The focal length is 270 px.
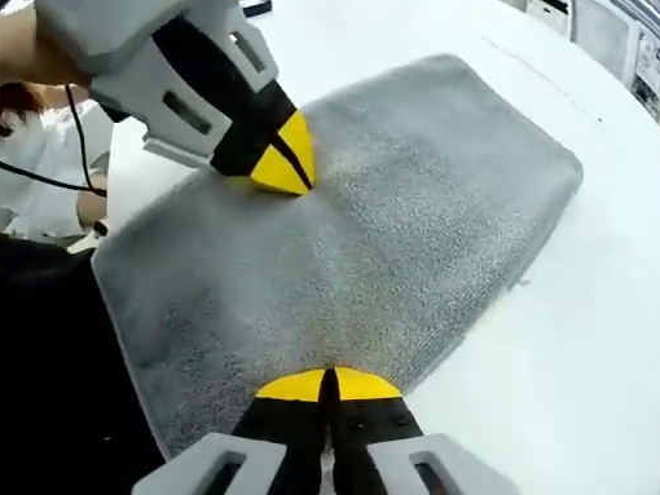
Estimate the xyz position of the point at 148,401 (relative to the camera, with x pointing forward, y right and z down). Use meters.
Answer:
(0.110, -0.102, 0.087)

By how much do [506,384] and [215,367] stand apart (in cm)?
15.3

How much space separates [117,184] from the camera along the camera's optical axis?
19.6cm

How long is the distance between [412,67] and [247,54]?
201 mm

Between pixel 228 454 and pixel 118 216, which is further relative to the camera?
pixel 118 216

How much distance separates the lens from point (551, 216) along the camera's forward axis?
0.485 feet

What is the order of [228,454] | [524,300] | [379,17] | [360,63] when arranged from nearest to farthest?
[228,454] < [524,300] < [360,63] < [379,17]

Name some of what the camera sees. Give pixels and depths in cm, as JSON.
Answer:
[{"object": "towel", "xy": [383, 231], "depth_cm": 14.7}]

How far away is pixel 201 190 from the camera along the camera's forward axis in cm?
17.0

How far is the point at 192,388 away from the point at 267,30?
46.6 cm

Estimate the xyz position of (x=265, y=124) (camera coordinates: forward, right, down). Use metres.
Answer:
(0.126, -0.032, -0.062)

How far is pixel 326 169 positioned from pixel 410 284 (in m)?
0.087

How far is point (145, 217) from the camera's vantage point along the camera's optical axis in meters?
0.160

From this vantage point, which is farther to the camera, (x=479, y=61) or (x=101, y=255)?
(x=479, y=61)

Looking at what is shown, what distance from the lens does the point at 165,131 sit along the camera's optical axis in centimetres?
8.9

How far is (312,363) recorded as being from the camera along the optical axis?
0.394ft

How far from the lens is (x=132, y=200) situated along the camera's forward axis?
183mm

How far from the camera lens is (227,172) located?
124 millimetres
